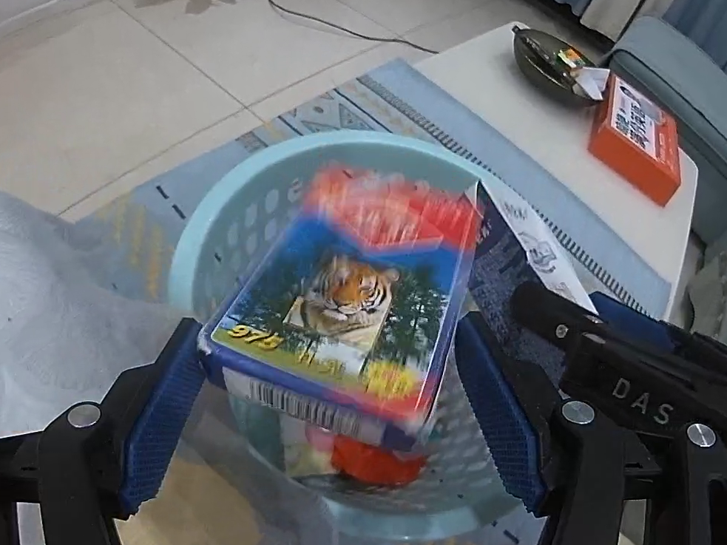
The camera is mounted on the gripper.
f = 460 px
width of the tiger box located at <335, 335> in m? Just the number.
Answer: 0.053
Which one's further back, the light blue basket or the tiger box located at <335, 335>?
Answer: light blue basket
